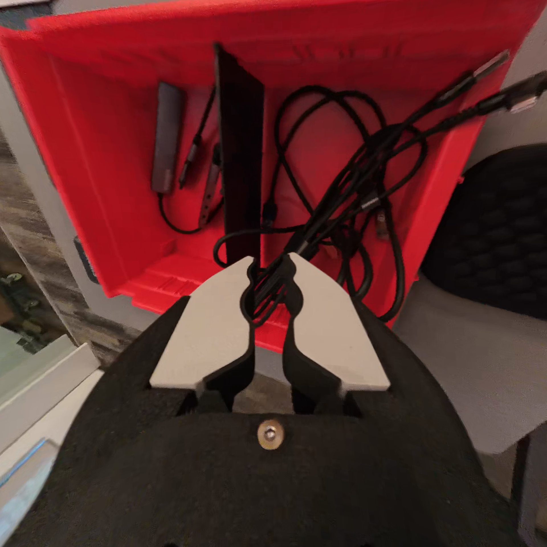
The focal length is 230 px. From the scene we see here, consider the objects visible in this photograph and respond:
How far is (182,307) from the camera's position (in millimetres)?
88

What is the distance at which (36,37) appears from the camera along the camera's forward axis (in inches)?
5.71

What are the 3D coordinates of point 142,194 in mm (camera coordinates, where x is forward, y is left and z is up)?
(258, 148, 88)

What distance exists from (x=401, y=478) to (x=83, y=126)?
28.7 centimetres

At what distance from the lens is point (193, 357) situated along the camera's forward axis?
2.74 inches

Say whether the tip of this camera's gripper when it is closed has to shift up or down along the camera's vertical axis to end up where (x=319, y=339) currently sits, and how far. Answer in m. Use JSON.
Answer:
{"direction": "down", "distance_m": 0.030}

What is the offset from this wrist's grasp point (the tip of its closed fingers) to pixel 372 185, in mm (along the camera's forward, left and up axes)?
(32, -77, 59)

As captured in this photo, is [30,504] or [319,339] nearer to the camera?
[319,339]

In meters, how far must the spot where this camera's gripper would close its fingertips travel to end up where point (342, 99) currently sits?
0.139

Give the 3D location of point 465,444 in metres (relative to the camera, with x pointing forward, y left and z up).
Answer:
(0.052, -0.044, -0.039)

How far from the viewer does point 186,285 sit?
264 mm

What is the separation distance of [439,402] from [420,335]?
0.241m

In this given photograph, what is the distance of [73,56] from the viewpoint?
0.539ft

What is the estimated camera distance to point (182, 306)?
0.089 metres

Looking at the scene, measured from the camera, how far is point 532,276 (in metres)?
0.182

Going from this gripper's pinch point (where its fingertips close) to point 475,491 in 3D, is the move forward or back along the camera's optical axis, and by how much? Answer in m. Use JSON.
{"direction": "back", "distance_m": 0.099}

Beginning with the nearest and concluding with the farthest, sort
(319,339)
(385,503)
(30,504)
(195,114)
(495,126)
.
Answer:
(385,503), (319,339), (495,126), (195,114), (30,504)

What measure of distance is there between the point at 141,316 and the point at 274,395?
1.628 metres

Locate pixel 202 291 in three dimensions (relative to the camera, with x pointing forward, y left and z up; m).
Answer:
(0.097, 0.030, -0.007)

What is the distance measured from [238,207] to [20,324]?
424.4 centimetres

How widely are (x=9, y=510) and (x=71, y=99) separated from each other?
3284 millimetres

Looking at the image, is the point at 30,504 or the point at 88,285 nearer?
the point at 88,285

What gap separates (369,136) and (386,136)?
0.013m

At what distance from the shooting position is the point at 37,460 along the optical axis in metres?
2.103

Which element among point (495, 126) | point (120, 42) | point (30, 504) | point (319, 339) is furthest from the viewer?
point (30, 504)

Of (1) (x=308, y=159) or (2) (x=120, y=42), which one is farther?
(1) (x=308, y=159)

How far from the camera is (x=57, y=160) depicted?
18.4 cm
